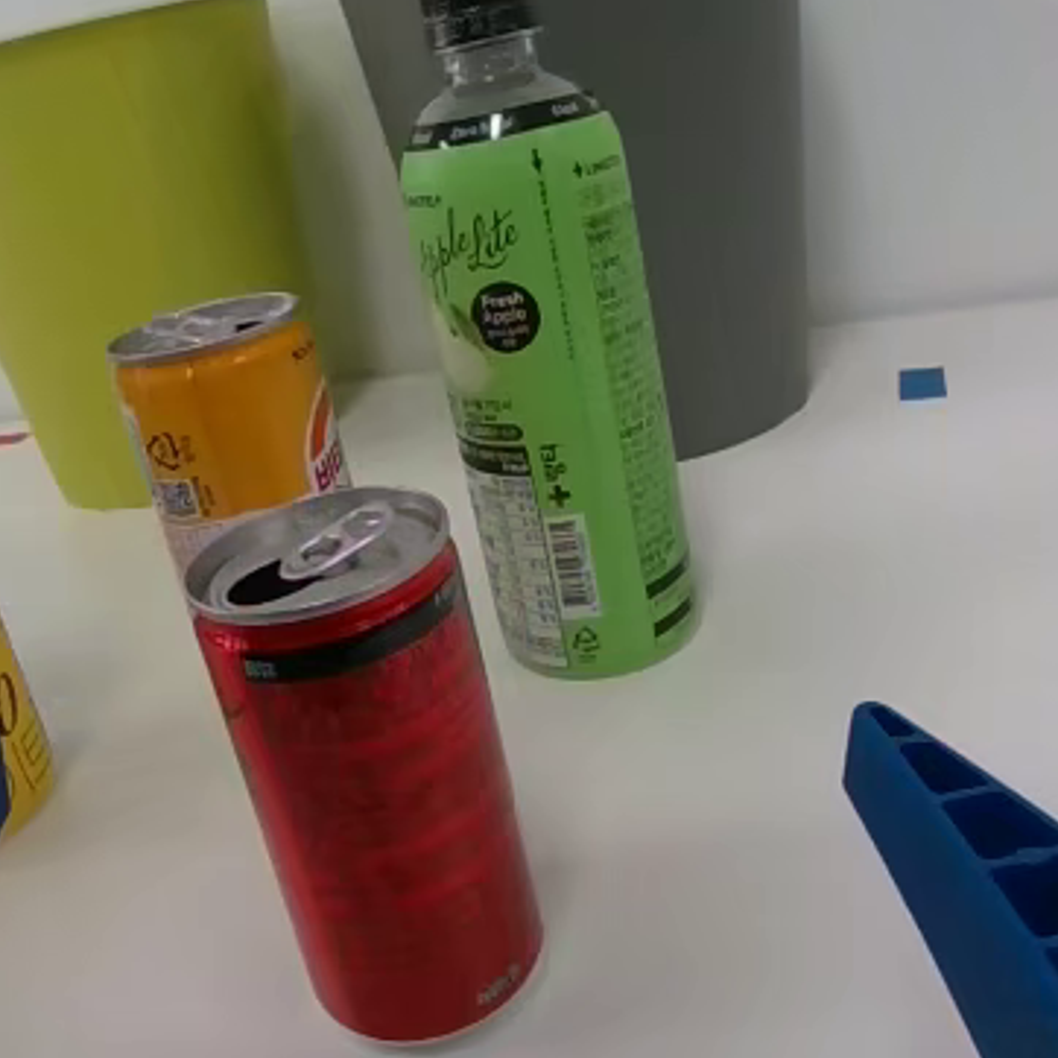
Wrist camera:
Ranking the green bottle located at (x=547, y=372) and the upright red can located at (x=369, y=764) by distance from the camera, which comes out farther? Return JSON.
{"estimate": "green bottle"}

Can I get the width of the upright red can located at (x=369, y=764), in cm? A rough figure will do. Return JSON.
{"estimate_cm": 5}

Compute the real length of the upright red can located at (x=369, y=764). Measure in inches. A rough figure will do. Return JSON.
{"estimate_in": 4}

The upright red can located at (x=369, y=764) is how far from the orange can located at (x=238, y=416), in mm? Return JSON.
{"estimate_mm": 105}

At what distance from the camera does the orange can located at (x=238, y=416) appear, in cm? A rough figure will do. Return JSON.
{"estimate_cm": 28}

